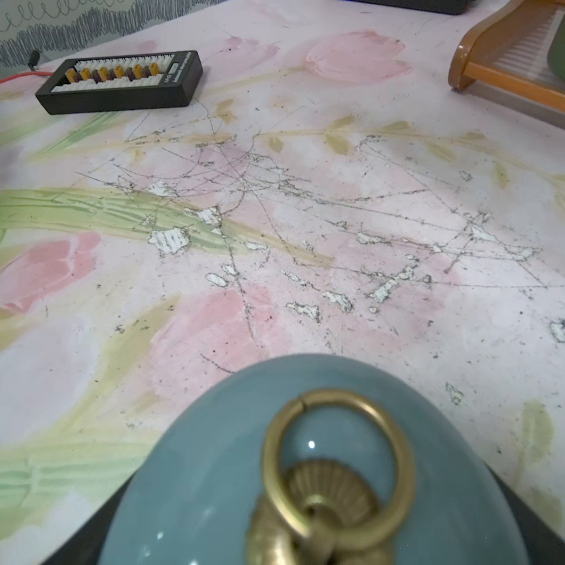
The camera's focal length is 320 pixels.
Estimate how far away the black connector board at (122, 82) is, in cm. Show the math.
Physical span: about 15.0 cm
Opposite edges: (39, 88), (200, 77)
Span in pixels = sqrt((200 - 39)^2 + (88 - 77)^2) = 161 px
Distance from the camera = focal length * physical span / span in pixels = 320 * 15.0 / 161 = 29.8 cm
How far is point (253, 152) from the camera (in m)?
0.253
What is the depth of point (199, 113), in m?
0.289
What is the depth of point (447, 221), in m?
0.201
